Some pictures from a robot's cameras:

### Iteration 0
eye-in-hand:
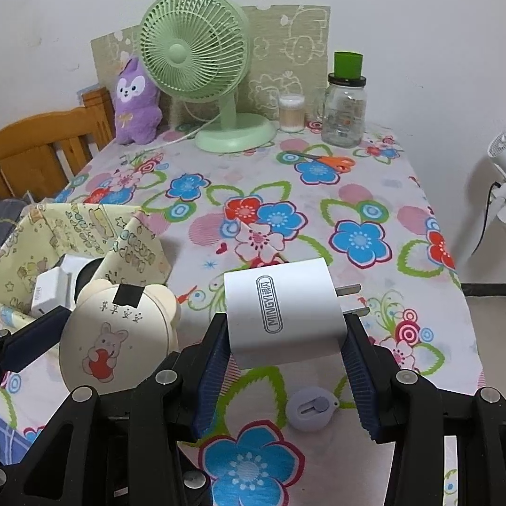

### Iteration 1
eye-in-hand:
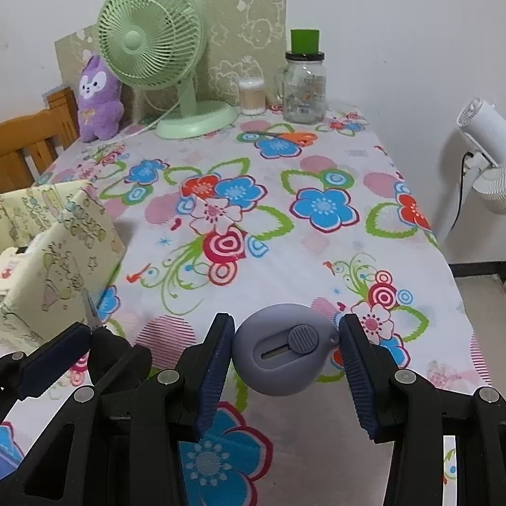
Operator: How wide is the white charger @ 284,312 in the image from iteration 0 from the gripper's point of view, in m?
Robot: around 0.045 m
